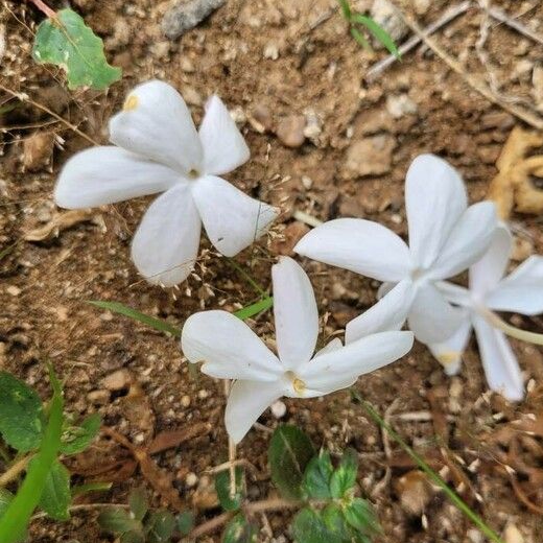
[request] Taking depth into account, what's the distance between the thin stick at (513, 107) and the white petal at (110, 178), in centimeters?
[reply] 8 cm
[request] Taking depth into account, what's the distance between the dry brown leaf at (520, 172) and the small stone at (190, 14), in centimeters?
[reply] 7 cm
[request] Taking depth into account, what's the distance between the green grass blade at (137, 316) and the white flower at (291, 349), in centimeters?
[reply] 3 cm
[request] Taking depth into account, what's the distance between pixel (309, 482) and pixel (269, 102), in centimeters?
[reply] 7 cm
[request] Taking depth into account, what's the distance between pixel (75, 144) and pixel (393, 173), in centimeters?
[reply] 6 cm
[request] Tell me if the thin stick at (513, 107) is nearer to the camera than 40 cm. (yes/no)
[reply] yes
